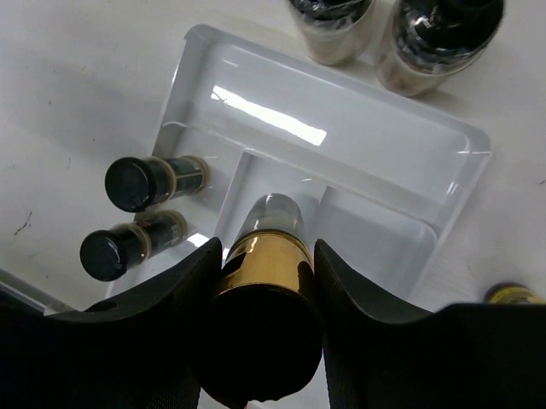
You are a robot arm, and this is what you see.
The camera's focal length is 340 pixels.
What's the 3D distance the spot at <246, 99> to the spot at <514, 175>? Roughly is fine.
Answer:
253 mm
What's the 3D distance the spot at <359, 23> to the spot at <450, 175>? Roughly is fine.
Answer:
158 mm
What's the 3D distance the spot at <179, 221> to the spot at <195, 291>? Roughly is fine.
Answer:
256 mm
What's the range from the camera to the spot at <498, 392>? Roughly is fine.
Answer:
29 mm
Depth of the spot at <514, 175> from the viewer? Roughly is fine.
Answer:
291 mm
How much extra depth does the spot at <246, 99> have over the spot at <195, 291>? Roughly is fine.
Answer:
223 mm
